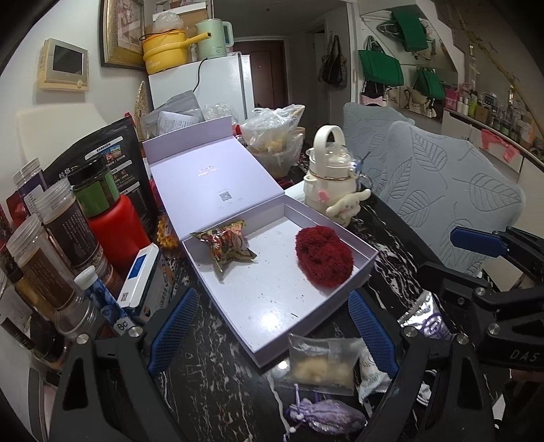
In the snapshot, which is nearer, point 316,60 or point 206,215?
point 206,215

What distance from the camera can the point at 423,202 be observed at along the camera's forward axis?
43.3 cm

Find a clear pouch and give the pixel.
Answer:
(319,362)

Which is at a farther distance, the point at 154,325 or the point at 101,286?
the point at 101,286

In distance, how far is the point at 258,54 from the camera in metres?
2.70

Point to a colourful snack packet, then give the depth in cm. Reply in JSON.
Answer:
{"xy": [227, 246], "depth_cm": 33.2}

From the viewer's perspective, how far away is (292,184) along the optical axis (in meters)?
0.55

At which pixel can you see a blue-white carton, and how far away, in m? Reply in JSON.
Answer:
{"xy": [141, 275], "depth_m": 0.239}

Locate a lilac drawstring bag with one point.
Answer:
(326, 416)

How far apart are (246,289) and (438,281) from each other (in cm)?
26.3

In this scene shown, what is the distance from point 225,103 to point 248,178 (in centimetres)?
71.8

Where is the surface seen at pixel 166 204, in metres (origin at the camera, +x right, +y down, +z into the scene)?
(-0.194, -0.047, 0.350)

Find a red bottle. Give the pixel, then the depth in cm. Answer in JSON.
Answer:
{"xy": [115, 231], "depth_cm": 24.7}

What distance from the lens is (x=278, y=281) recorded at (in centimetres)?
31.8

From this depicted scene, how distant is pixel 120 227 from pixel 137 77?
992 mm

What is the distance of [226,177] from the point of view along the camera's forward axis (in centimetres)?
40.6

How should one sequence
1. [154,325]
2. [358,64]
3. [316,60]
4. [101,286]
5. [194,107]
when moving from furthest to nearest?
[316,60], [358,64], [194,107], [101,286], [154,325]

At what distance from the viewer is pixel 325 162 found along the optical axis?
0.31 m

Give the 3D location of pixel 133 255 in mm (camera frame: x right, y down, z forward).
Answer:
(-223, 42, 283)

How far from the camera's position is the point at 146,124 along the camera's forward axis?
20.11 inches

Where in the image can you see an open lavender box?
[365, 261]

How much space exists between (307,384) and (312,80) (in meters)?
3.27

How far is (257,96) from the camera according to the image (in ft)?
10.62
